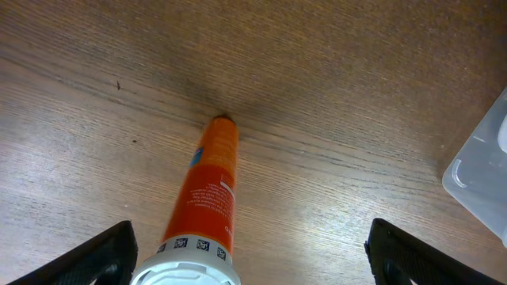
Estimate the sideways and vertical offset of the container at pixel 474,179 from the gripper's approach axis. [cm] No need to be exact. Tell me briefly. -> Go 19 centimeters to the right and 6 centimeters down.
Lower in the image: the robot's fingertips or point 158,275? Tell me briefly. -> Point 158,275 is lower in the image.
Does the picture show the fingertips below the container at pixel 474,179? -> Yes.
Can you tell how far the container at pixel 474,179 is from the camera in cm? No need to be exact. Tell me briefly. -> 22 centimeters from the camera.
